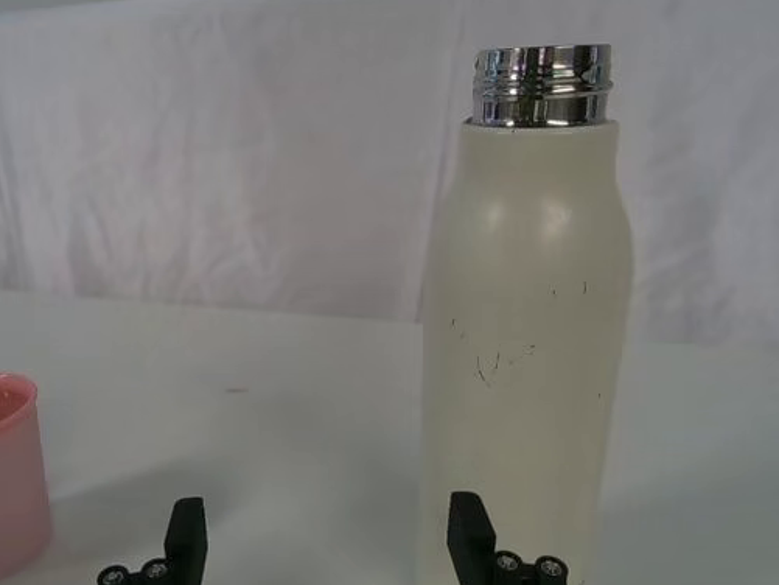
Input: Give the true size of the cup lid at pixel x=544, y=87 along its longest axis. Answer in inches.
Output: around 1.6in
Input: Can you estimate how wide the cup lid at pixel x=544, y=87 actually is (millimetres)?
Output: roughly 23mm
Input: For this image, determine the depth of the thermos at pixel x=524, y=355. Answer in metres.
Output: It's 0.198m away.
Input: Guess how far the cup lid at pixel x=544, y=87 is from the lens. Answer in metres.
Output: 0.185m from the camera.
